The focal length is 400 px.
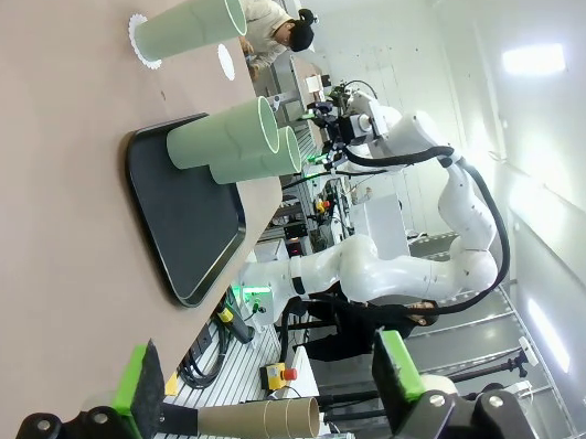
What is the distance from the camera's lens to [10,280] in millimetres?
278

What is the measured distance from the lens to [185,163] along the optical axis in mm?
593

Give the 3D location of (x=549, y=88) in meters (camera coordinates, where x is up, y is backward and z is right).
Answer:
(1.010, -2.606, 2.049)

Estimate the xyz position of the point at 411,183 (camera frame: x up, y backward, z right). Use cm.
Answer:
(46.6, -513.6, 156.5)

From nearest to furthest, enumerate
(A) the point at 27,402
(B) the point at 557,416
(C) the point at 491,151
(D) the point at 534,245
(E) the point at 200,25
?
(A) the point at 27,402, (E) the point at 200,25, (B) the point at 557,416, (D) the point at 534,245, (C) the point at 491,151

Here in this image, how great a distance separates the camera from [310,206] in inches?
100.92

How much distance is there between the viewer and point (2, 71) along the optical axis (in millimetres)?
289

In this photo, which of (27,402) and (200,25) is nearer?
(27,402)

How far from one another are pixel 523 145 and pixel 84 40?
3784mm

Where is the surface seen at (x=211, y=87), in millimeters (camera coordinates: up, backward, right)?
(280, -806, -171)

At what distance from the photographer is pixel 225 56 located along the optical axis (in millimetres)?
930

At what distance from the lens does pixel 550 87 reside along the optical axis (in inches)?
101.97

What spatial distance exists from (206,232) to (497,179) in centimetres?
420.9

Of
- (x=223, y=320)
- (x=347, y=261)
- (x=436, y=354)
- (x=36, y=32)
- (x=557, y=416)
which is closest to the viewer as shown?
(x=36, y=32)

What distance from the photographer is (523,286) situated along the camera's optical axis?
3743mm

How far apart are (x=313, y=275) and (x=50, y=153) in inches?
32.35

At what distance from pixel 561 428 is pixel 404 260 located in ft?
9.586

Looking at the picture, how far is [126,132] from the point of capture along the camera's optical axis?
0.488 metres

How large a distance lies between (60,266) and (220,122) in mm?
305

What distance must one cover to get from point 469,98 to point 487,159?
0.761m

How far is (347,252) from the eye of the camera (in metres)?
1.059

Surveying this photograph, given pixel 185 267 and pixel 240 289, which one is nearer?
pixel 185 267

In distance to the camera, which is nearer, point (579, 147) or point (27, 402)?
point (27, 402)
